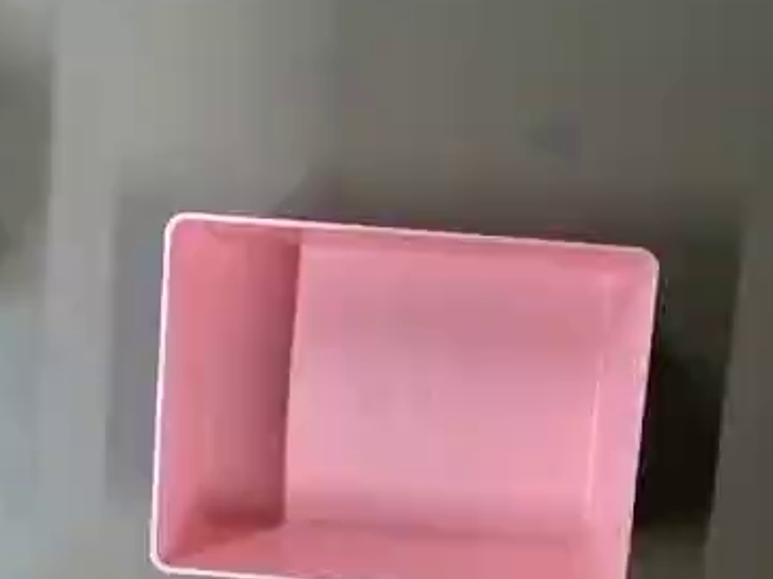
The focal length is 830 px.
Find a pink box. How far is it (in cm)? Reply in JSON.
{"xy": [432, 406], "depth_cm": 64.0}
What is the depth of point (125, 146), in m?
0.631
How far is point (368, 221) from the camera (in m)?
0.631
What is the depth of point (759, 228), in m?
0.627
